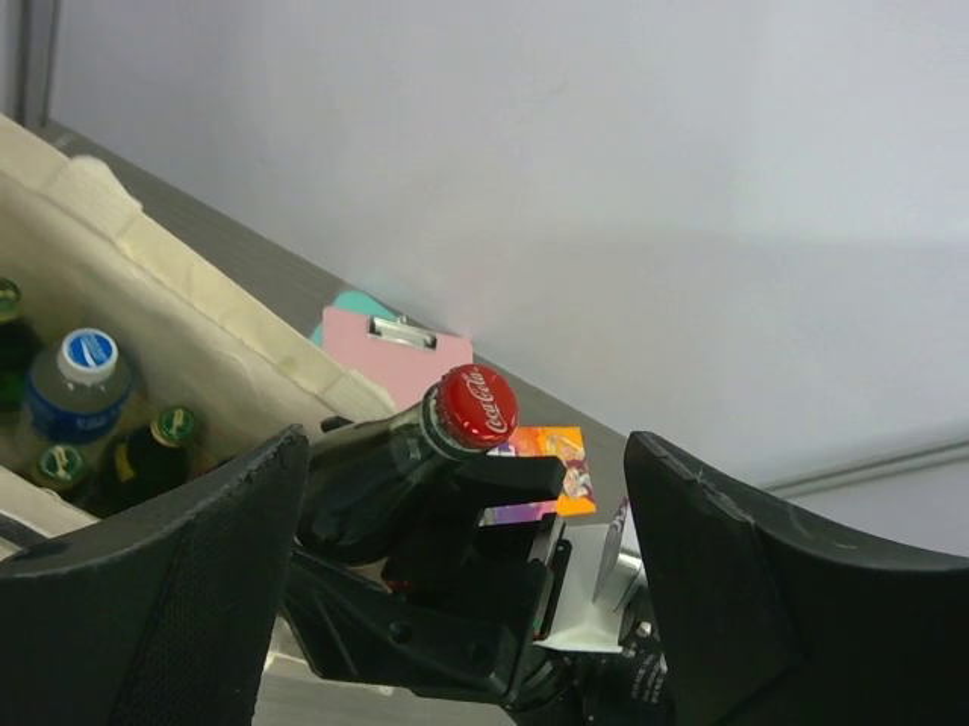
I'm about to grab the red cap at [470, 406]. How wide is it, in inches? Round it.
1

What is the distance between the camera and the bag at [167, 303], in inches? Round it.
14

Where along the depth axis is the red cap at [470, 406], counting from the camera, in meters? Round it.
0.19

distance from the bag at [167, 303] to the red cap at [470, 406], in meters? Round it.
0.25

